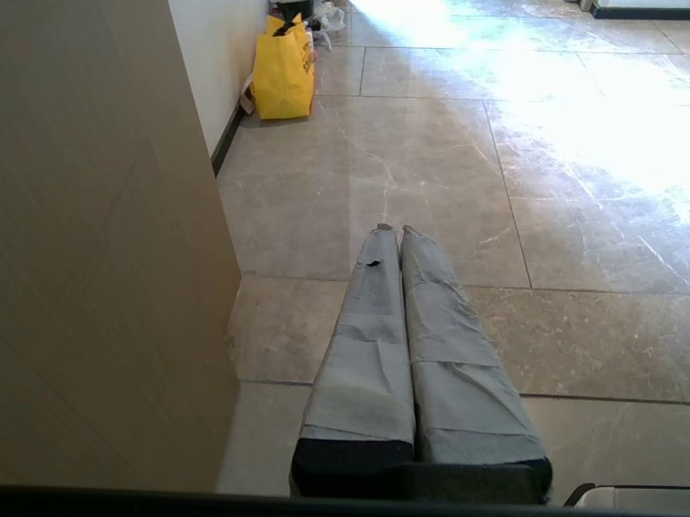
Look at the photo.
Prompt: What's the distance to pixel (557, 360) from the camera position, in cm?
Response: approx. 86.2 cm

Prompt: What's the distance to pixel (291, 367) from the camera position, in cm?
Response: approx. 86.0 cm

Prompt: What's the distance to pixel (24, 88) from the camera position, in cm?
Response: approx. 31.5 cm

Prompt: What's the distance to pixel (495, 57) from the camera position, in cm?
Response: approx. 180.4 cm

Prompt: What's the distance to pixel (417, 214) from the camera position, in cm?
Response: approx. 116.0 cm

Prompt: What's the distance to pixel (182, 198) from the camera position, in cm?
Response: approx. 67.7 cm

